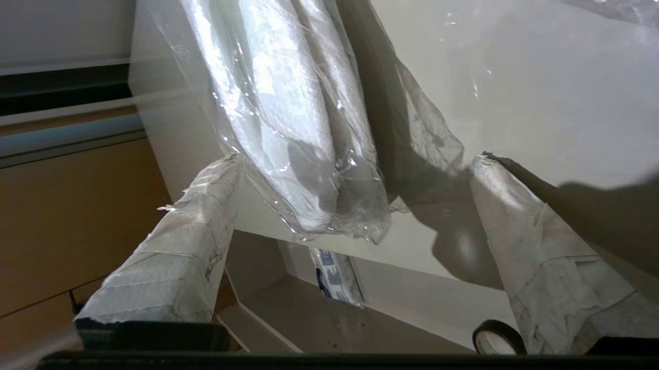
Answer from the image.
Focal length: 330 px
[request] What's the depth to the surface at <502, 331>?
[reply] ~36.9 cm
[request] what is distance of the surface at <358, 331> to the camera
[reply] ~56.8 cm
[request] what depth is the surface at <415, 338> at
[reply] ~48.7 cm
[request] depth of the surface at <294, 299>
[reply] ~75.9 cm
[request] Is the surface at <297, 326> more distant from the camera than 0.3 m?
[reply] yes
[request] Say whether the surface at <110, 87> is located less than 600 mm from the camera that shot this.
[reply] no
